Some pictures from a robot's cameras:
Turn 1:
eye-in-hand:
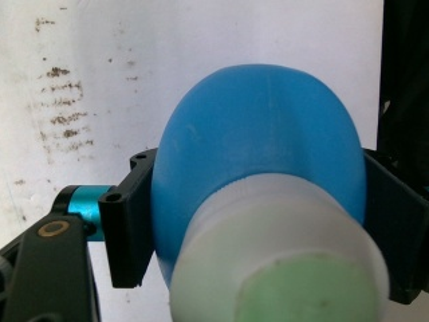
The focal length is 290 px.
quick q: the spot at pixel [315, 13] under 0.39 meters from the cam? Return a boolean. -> true
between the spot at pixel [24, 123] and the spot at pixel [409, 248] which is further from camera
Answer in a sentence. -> The more distant is the spot at pixel [24, 123].
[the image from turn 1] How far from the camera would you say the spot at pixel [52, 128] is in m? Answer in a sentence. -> The camera is 0.231 meters from the spot at pixel [52, 128].
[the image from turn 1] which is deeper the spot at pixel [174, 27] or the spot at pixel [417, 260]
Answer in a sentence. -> The spot at pixel [174, 27] is the more distant one.
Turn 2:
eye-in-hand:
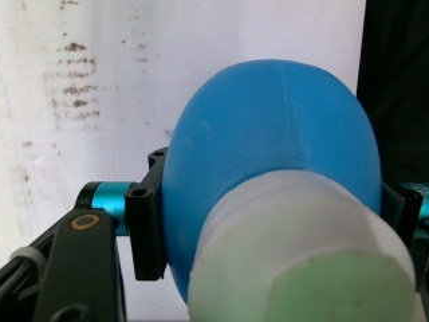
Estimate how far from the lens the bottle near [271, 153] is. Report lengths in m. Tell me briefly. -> 0.076 meters from the camera.
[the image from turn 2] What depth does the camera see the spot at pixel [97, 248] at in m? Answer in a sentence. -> I'd say 0.065 meters.
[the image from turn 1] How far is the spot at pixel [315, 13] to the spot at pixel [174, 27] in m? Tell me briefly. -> Roughly 0.101 meters.
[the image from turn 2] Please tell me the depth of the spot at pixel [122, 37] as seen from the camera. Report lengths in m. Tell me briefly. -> Maybe 0.243 meters.
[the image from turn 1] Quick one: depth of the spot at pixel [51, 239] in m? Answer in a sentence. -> It's about 0.068 meters away.
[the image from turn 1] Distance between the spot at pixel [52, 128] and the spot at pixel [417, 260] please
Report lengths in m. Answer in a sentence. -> It comes to 0.243 meters.
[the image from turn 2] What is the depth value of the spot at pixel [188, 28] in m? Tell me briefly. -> About 0.240 meters.
